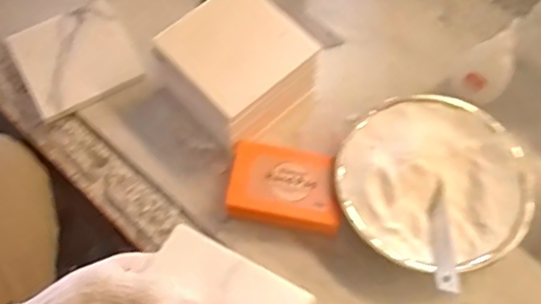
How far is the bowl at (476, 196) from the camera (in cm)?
49.3
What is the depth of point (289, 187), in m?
0.484
